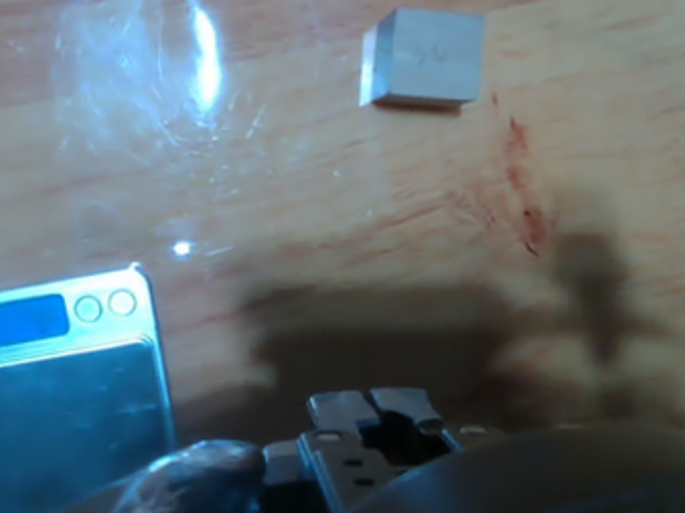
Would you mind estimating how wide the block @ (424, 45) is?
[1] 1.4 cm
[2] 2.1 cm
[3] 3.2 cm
[3]
